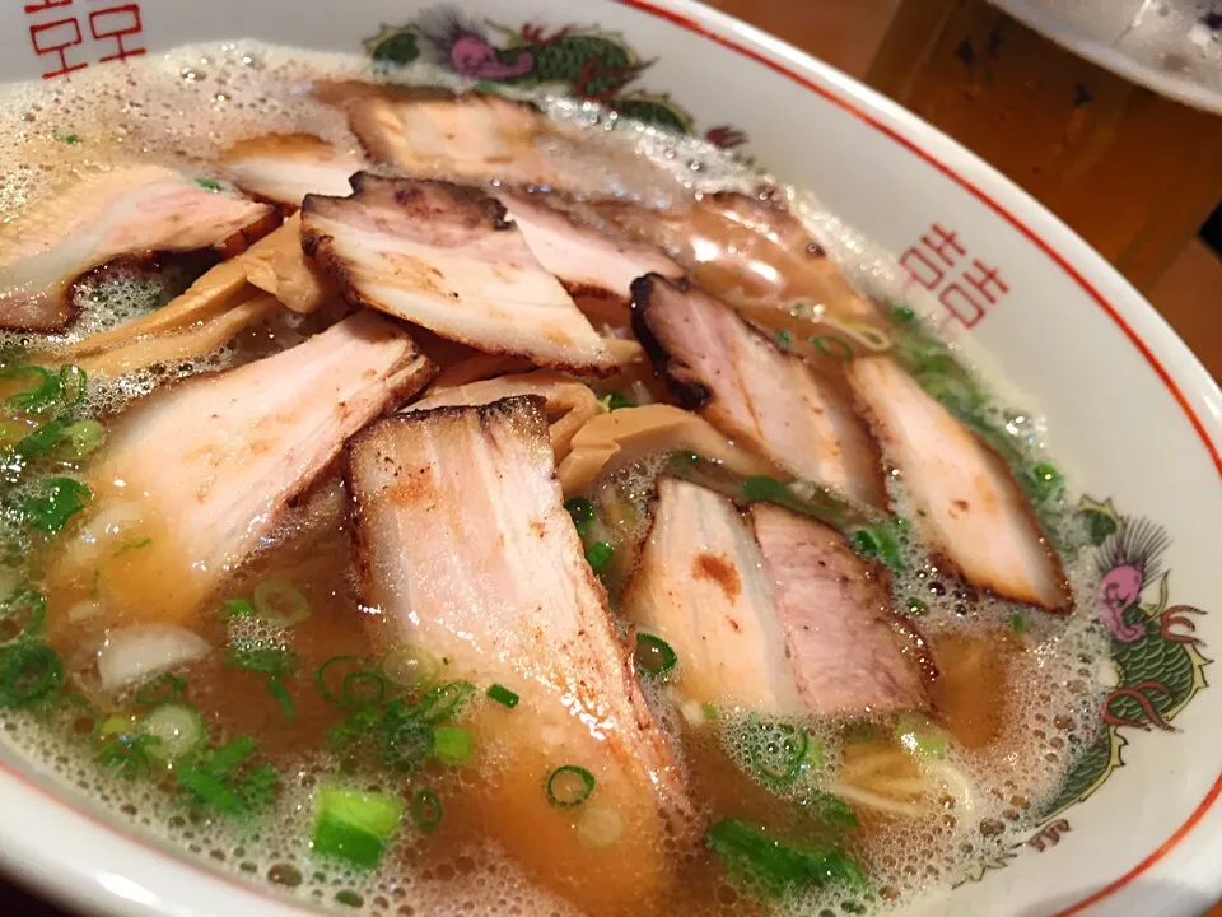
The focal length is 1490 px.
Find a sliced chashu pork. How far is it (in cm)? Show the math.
Location: (223, 466)
Endpoints: (63, 600), (395, 329)
Size in pixels = √((395 − 63)² + (600 − 329)²) = 429 px
Real size ≈ 6.0 cm
Distance = focal length × real size ÷ size in pixels = 1490 × 6.0 ÷ 429 = 20.8 cm
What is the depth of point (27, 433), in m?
0.209
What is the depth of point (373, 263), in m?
0.227
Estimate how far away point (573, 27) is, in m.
0.306
